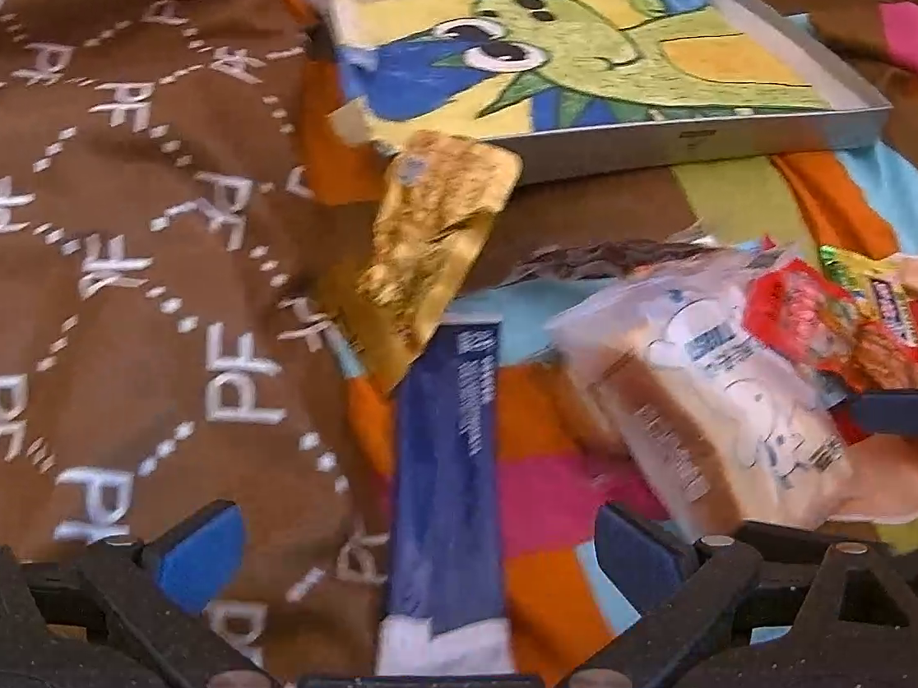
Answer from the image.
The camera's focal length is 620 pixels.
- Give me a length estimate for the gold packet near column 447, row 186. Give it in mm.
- 101 millimetres.
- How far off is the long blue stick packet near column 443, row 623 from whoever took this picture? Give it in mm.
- 173 millimetres or so.
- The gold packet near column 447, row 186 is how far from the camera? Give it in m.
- 0.251 metres or so.
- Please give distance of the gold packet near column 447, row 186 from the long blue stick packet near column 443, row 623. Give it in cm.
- It comes to 17.1 centimetres.
